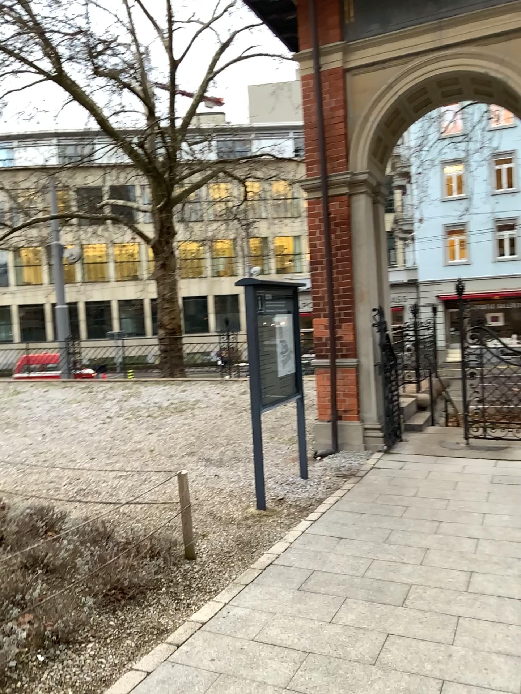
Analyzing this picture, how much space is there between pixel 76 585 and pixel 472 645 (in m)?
2.01

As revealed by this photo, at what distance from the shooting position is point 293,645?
2.71 meters

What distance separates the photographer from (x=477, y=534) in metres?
4.07

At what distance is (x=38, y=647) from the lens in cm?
276

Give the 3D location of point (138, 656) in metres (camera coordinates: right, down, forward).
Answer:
(-0.56, 1.47, 2.69)

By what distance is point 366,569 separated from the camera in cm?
354

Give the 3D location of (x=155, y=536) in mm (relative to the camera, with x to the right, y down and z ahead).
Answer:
(-644, 1215, 3553)

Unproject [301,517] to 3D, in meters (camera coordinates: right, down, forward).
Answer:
(0.33, 1.43, 4.62)

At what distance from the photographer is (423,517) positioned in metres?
4.47

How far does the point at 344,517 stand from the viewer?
14.9 ft

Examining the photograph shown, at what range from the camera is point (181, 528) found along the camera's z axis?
12.3ft

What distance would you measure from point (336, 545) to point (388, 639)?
49.0 inches

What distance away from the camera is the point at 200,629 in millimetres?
2900

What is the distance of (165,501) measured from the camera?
477 centimetres
